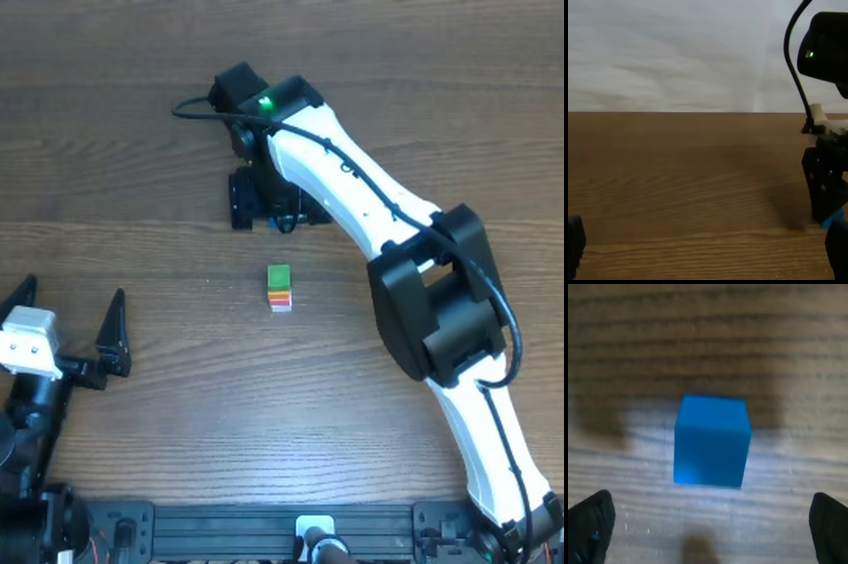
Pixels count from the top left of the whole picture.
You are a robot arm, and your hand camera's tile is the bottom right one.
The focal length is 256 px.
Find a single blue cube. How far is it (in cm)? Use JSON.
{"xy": [713, 451], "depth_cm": 9.1}
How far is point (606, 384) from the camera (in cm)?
10.7
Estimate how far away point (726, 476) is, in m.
0.10
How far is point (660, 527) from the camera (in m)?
0.15
